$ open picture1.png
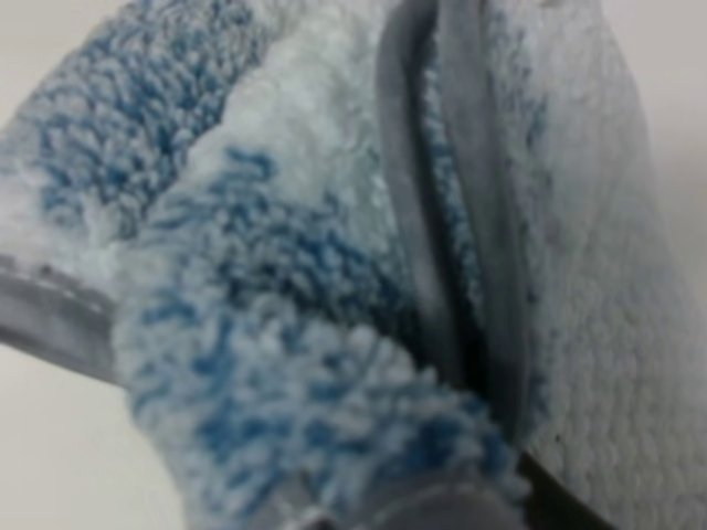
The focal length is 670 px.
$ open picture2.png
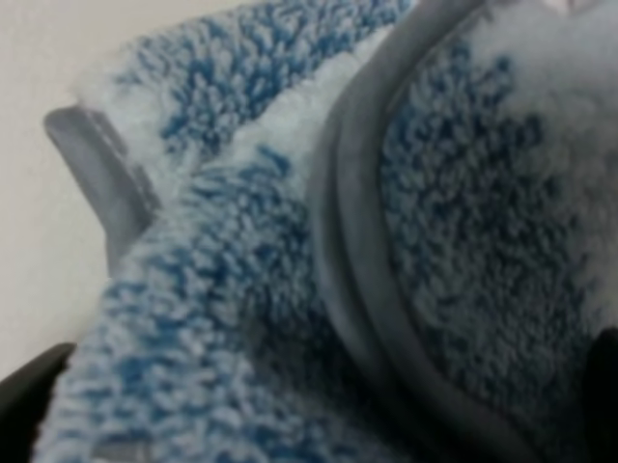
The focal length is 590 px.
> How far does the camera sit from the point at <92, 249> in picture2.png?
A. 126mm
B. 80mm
A
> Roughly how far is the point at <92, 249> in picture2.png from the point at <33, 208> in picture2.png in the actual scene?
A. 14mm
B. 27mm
A
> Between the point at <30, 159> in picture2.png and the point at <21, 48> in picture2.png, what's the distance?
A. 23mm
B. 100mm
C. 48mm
A
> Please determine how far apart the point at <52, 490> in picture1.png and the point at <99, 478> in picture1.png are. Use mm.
15mm.
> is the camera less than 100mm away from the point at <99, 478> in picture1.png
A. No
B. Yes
A
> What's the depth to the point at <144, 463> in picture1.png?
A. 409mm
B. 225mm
B
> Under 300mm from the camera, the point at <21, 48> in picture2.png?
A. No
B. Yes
B
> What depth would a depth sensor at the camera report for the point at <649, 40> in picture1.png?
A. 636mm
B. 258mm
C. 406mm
B
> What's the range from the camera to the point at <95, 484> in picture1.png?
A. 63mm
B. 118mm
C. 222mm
C
